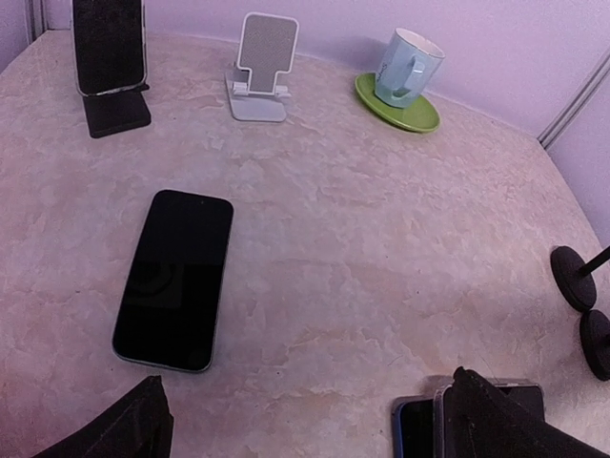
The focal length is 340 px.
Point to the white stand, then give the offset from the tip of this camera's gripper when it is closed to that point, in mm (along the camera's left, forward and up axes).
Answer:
(259,69), offset (54, 258, 233)

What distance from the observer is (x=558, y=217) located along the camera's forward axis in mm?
503

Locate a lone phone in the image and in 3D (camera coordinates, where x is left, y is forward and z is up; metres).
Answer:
(175, 277), at (0.096, 0.234, -0.035)

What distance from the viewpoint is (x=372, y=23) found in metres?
0.504

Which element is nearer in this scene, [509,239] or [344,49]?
[509,239]

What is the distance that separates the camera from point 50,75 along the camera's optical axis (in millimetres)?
327

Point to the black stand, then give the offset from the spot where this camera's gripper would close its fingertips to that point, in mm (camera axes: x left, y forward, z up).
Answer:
[114,113], offset (208, 215, 176)

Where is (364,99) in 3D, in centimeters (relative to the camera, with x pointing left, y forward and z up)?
(-8.4, 45.5, 18.6)

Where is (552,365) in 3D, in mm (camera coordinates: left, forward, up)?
(-290, 300, -160)

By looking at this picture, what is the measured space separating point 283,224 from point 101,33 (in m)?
0.259

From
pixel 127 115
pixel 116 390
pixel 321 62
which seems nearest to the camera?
pixel 116 390

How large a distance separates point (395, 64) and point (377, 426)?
444 mm

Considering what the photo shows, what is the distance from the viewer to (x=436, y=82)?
61.1 cm

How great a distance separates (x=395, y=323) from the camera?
276mm

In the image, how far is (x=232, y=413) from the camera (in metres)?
0.197

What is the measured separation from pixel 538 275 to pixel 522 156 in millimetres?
325

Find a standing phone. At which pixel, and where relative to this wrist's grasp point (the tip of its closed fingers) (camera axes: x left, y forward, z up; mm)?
[107,43], offset (193, 156, 230)

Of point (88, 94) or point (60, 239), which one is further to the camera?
point (88, 94)

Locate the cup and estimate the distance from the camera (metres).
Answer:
[405,65], 0.423 metres

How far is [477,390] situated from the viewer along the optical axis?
77 millimetres

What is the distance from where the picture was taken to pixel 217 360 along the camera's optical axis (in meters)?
0.216

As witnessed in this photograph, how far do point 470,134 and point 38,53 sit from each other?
0.744m
